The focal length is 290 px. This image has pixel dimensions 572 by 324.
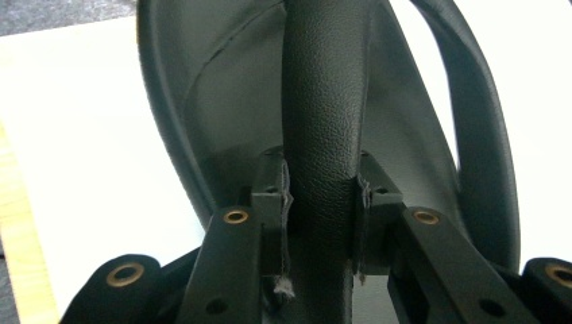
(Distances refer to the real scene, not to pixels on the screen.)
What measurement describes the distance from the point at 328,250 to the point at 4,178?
1.237ft

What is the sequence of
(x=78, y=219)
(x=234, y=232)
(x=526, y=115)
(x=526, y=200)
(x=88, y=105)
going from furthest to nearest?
1. (x=526, y=115)
2. (x=526, y=200)
3. (x=88, y=105)
4. (x=78, y=219)
5. (x=234, y=232)

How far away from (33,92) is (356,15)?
371 millimetres

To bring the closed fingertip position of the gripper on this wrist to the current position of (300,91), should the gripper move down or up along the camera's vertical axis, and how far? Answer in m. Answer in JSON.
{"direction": "up", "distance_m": 0.028}

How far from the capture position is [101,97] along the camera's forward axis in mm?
323

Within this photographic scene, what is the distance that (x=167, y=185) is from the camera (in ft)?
1.038

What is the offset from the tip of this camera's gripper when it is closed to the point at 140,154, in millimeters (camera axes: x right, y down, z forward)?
(-168, -16, 204)

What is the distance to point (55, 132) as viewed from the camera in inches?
12.05

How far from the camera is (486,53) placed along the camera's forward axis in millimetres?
448

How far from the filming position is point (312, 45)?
0.269 ft

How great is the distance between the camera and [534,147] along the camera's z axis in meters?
0.426

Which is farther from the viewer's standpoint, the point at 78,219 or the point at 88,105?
the point at 88,105

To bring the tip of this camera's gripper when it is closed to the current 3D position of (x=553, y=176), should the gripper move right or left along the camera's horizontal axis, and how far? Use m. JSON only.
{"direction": "right", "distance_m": 0.378}

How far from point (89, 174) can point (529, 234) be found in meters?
0.547

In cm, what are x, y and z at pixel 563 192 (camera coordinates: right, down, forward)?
(39.8, 4.3, 41.8)

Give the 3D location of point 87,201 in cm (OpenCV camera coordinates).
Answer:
(-20.4, 4.0, 29.8)

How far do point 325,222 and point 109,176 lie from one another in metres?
0.297

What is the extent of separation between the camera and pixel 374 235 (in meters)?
0.078

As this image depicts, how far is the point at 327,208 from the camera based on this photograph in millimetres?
85

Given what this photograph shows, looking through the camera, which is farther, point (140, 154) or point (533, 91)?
point (533, 91)

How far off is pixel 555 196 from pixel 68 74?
647 millimetres

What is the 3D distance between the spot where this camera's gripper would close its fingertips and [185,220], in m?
0.237

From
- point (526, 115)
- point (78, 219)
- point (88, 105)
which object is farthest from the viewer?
point (526, 115)

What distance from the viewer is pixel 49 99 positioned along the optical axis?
12.29 inches

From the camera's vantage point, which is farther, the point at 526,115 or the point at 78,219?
the point at 526,115

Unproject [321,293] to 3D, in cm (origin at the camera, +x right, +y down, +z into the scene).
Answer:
(1.1, 3.9, 8.6)

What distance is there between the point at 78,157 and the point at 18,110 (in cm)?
8.0
